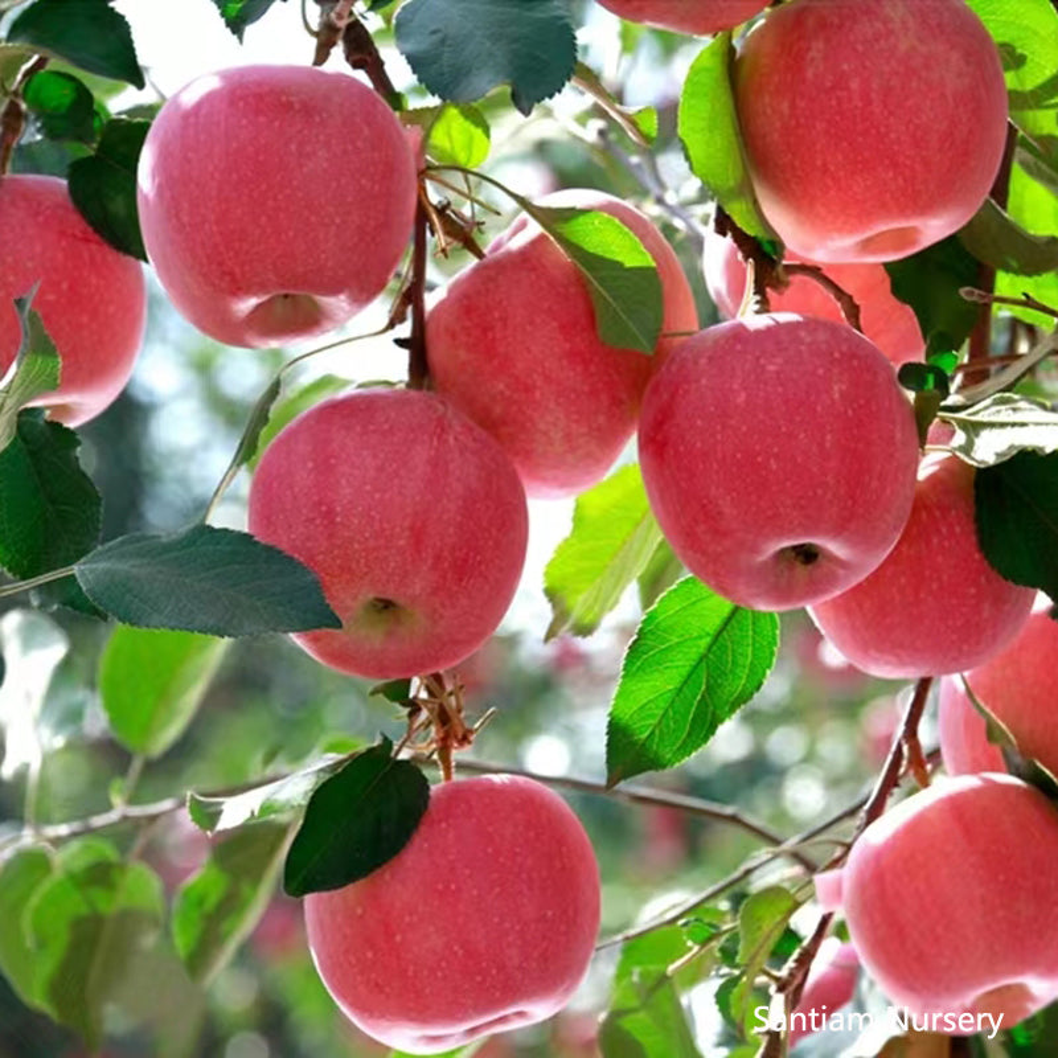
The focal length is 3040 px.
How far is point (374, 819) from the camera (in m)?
0.867
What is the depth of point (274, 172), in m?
0.818
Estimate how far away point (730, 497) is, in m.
0.805
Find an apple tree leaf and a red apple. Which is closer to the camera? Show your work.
Apple tree leaf: at (204, 583), depth ≈ 76.3 cm
Red apple: at (548, 349), depth ≈ 86.4 cm
Comparison: 76.3 < 86.4
Answer: apple tree leaf
